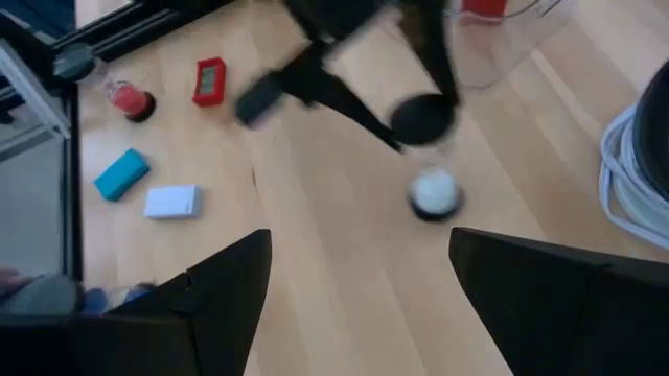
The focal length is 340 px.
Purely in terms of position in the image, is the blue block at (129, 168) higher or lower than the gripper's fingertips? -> Higher
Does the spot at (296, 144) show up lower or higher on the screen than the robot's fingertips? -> Higher
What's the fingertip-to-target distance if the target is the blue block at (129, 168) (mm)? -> Approximately 399 millimeters
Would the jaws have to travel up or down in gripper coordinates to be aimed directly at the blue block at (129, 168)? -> Down
